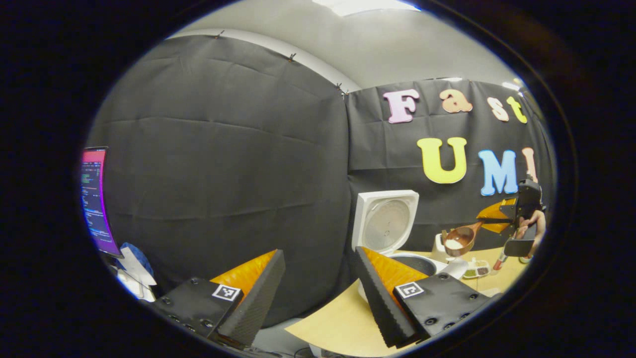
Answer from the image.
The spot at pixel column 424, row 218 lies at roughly 80 cm from the camera.
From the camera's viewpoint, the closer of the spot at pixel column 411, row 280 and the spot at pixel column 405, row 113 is the spot at pixel column 411, row 280.
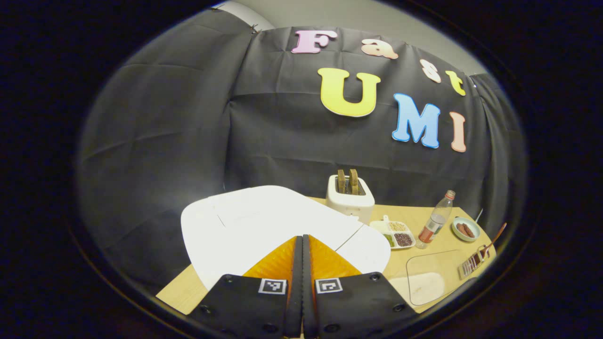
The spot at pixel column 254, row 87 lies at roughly 74 cm from the camera.
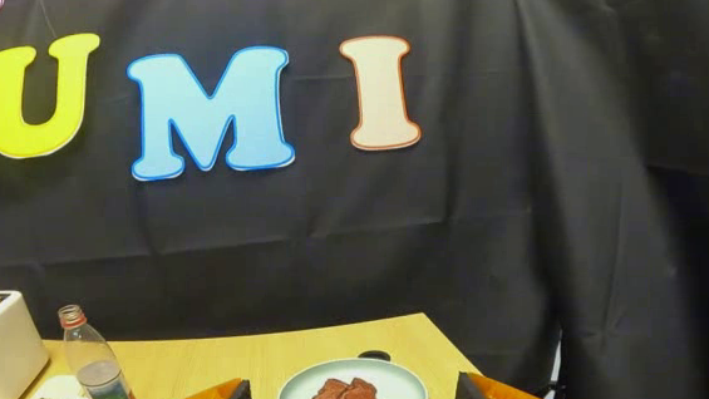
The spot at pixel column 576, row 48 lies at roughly 81 cm from the camera.
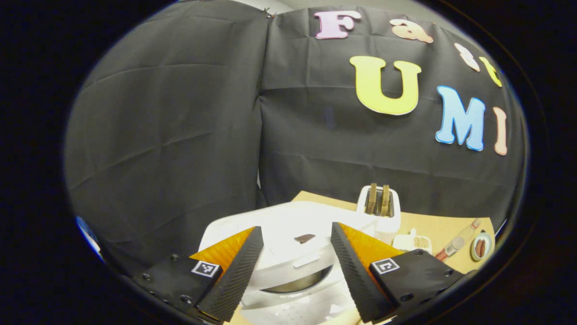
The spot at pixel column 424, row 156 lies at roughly 50 cm from the camera.
